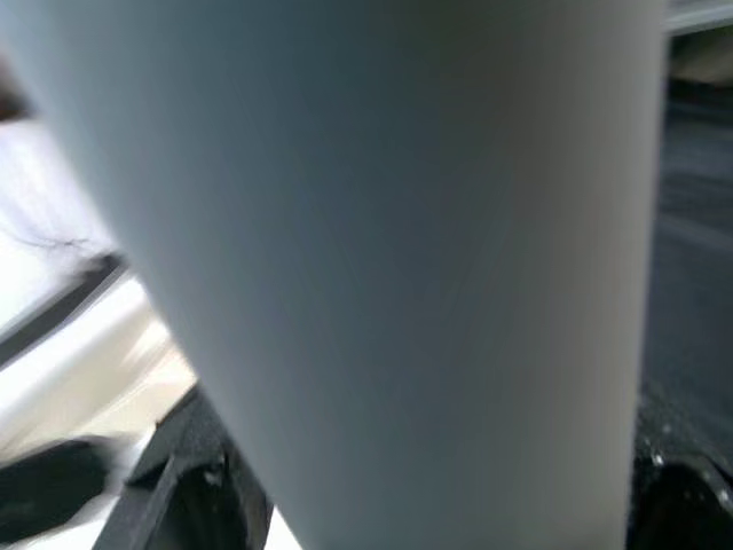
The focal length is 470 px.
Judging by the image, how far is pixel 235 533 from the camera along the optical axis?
0.067 metres

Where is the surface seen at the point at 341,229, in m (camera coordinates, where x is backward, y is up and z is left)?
(-0.046, 0.004, 0.002)

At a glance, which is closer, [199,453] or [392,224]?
[392,224]

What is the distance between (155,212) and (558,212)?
0.043 metres

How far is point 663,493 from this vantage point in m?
0.063

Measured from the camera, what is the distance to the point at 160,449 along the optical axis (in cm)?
6.7

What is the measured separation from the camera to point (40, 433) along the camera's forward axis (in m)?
0.348

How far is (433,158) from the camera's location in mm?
43

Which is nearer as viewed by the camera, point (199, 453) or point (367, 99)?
point (367, 99)

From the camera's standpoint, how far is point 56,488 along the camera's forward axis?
26.5cm

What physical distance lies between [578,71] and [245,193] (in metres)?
0.034

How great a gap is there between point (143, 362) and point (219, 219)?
37.2cm

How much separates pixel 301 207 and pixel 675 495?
0.062 m

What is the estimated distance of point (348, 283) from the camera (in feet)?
0.159

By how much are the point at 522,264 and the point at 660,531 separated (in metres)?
0.048

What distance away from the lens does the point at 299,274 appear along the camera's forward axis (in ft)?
0.160

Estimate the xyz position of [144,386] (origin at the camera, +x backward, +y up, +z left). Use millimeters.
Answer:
(-352, -87, 167)

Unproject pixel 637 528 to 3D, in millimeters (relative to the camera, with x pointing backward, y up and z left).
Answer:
(-67, -37, -39)

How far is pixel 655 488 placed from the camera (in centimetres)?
6.4
